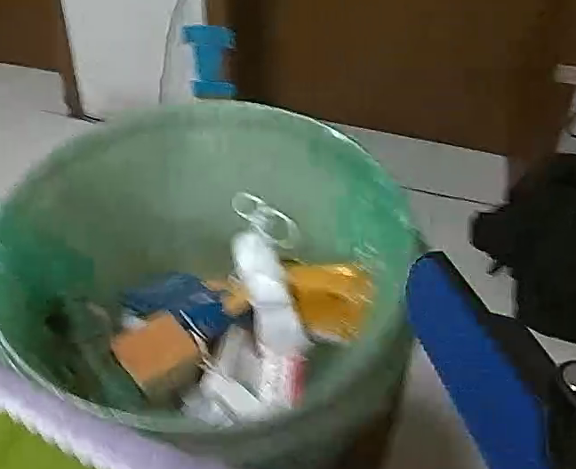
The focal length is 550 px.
Please estimate how far the white bottle at pixel x=269, y=302 lies from the thin green plastic bag at pixel x=194, y=275. Tell me briefly.
About 10.2 cm.
Give me the depth of the white bottle at pixel x=269, y=302. Tell me briefly.
Around 36.3 cm.
Please estimate how far the point at x=537, y=210 lies from the point at x=83, y=442. Tell me briefly.
About 114.0 cm.
I'd like the distance from the camera to the thin green plastic bag at pixel x=194, y=275. Tell me briefly.
Looks like 44.2 cm.
what is distance between the point at x=254, y=334 and the point at x=134, y=276
Tell me briefly.
Roughly 12.1 cm.
What's the distance from my viewpoint to the point at x=134, y=276? Answer in a sentence.
I'd estimate 42.2 cm.
